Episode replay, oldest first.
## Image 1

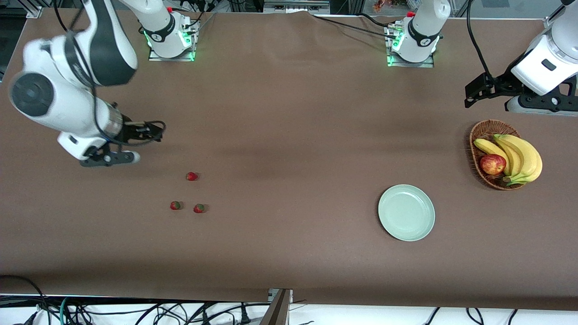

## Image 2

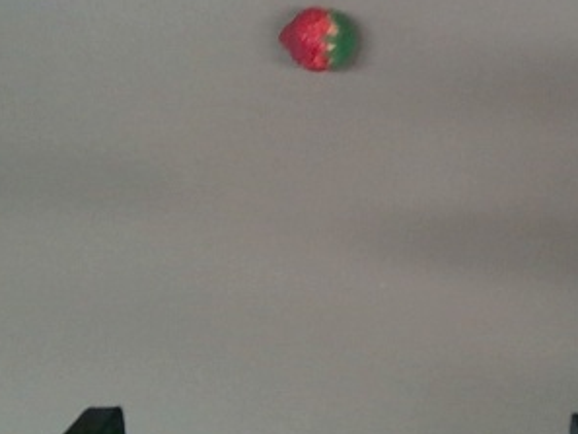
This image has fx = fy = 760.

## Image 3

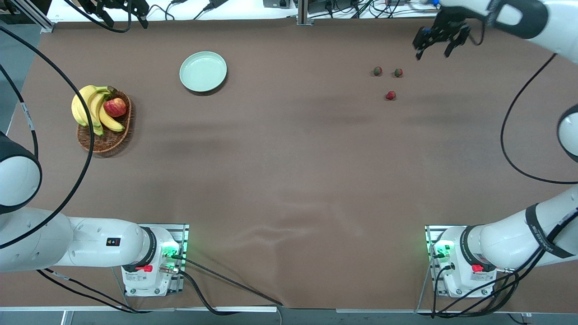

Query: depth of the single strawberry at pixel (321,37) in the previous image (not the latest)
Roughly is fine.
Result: approximately 0.36 m
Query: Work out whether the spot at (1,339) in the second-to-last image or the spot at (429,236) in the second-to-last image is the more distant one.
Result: the spot at (1,339) in the second-to-last image
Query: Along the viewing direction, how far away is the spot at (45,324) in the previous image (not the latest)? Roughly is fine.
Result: approximately 0.48 m
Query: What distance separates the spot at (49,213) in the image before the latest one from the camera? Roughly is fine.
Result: approximately 0.45 m
